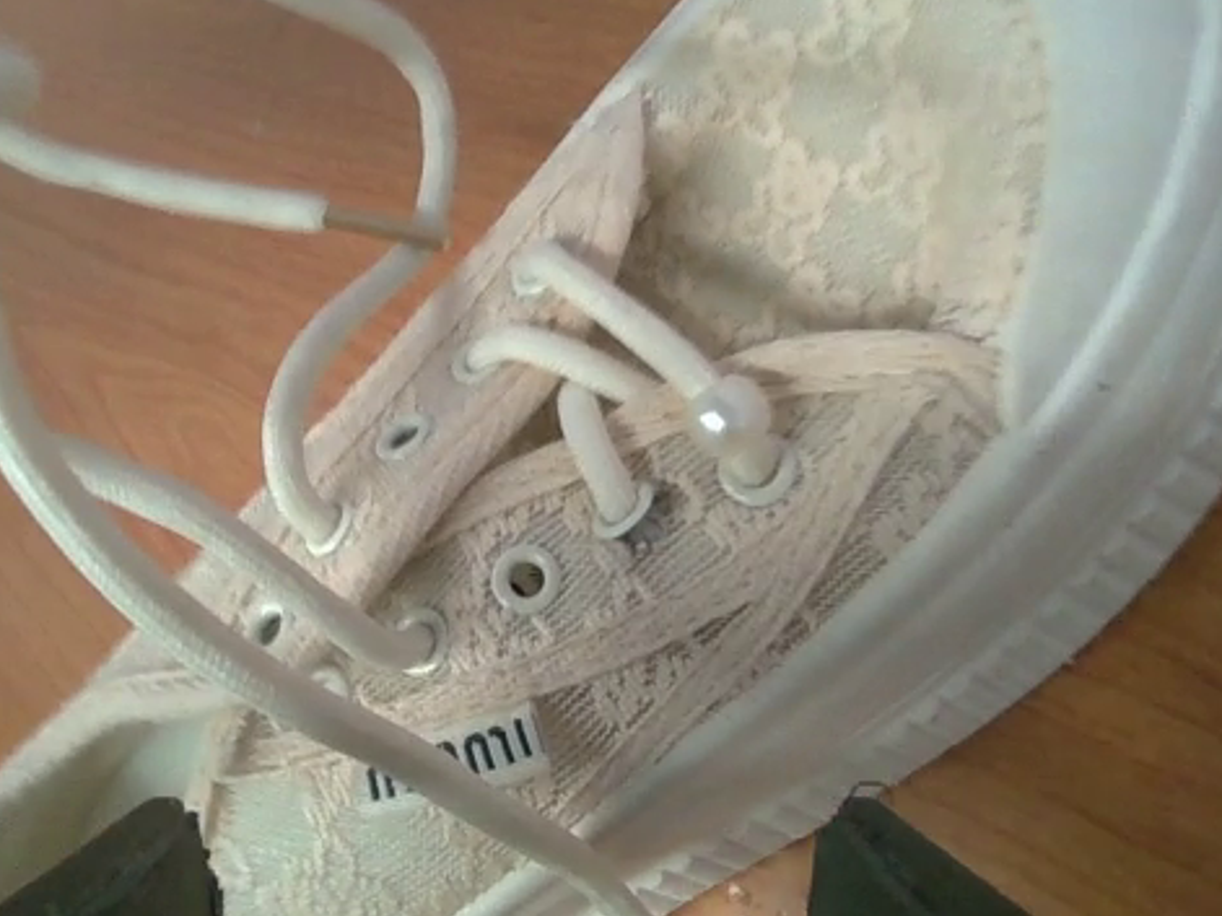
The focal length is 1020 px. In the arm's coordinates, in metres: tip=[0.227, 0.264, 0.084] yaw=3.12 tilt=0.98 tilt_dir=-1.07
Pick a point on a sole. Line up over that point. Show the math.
Sole: at (862, 717)
Spot straight below the gripper: (747, 861)
Error right in the image ≈ 0.021 m
Error up in the image ≈ 0.016 m
Image right, in the arm's axes = (cos(yaw), sin(yaw)) = (cos(3.12), sin(3.12)) = (-1.000, 0.022)
Image up, in the arm's axes = (-sin(yaw), cos(yaw)) = (-0.022, -1.000)
Move = error right × image right + error up × image up = 0.021 × (-1.000, 0.022) + 0.016 × (-0.022, -1.000) = (-0.021, -0.016) m
Target = tip + move = (0.227, 0.264) + (-0.021, -0.016) = (0.206, 0.248) m
Length of the move = √((-0.021)² + (-0.016)²) = 0.026 m
Lined up before the move (within 0.02 m)? 0.026 ≥ 0.02, so no
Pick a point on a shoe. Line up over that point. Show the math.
Shoe: at (1005, 125)
Spot straight below the gripper: (747, 861)
Error right in the image ≈ 0.050 m
Error up in the image ≈ 0.074 m
Image right, in the arm's axes = (cos(yaw), sin(yaw)) = (cos(3.12), sin(3.12)) = (-1.000, 0.022)
Image up, in the arm's axes = (-sin(yaw), cos(yaw)) = (-0.022, -1.000)
Move = error right × image right + error up × image up = 0.050 × (-1.000, 0.022) + 0.074 × (-0.022, -1.000) = (-0.052, -0.073) m
Target = tip + move = (0.227, 0.264) + (-0.052, -0.073) = (0.175, 0.191) m
Length of the move = √((-0.052)² + (-0.073)²) = 0.090 m
Lined up before the move (within 0.02 m)? 0.090 ≥ 0.02, so no
